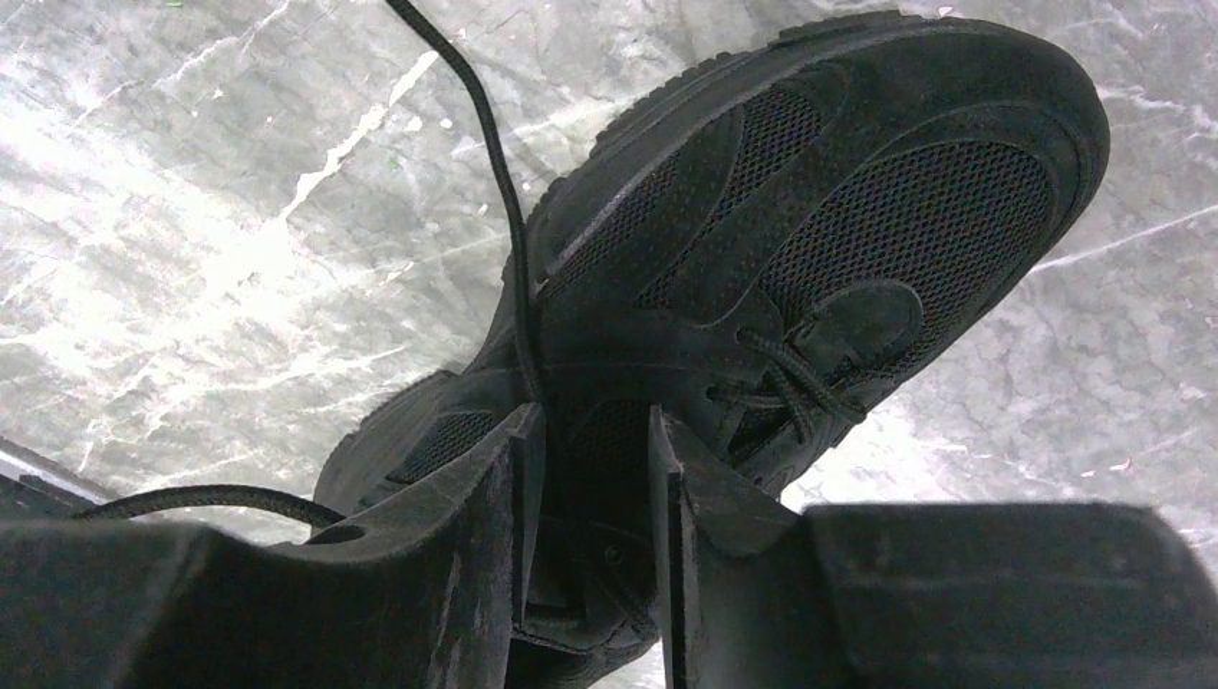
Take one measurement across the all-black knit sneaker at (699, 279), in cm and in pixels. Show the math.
True span ≈ 10.2 cm
Endpoints: (585, 164), (848, 429)
Apparent span = sqrt((848 - 585)^2 + (429 - 164)^2) = 373 px
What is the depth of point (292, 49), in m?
0.165
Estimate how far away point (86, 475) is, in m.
0.236
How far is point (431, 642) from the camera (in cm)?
6.4
